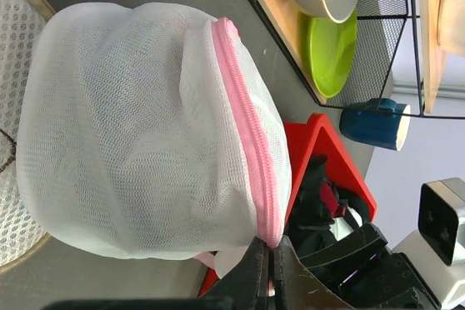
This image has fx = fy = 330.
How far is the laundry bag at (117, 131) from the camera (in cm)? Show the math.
Real size: about 12.1 cm
Edges: (19, 131), (283, 131)
Apparent size = 283 - 19 = 264 px
Distance from the camera = focal length * real size / apparent size = 330 * 12.1 / 264 = 15.1 cm
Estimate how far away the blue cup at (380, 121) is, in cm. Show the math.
Real size: about 12.3 cm
Edges: (342, 113), (407, 128)
Apparent size = sqrt((407 - 342)^2 + (128 - 113)^2) = 67 px
Distance from the camera = focal length * real size / apparent size = 330 * 12.3 / 67 = 60.6 cm
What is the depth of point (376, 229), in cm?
22.8
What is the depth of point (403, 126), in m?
0.59
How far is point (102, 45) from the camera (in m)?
0.14
